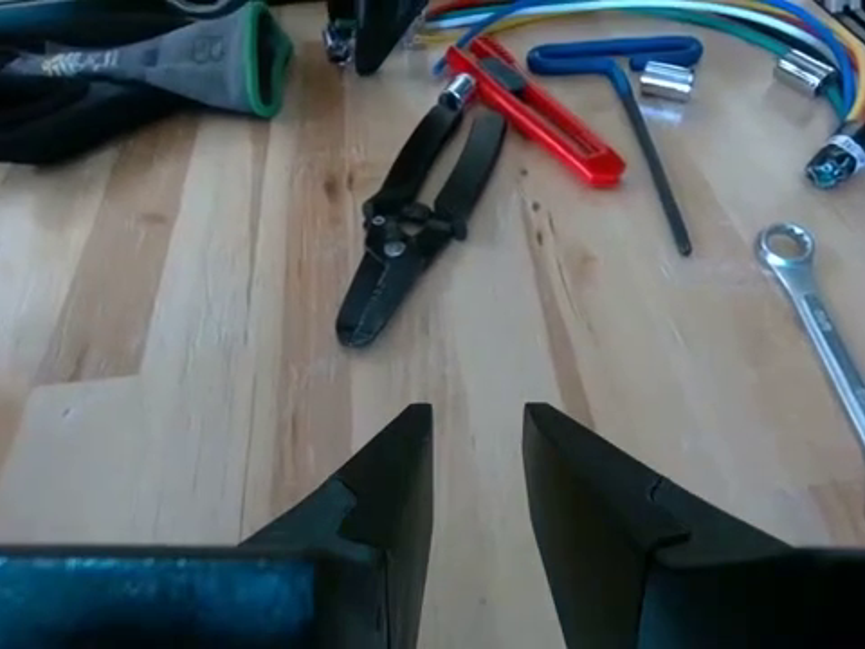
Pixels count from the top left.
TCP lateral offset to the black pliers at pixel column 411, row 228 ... left: 2.0 cm
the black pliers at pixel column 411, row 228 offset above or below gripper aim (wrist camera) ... up: 0.8 cm
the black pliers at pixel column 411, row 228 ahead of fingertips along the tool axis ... 17.0 cm
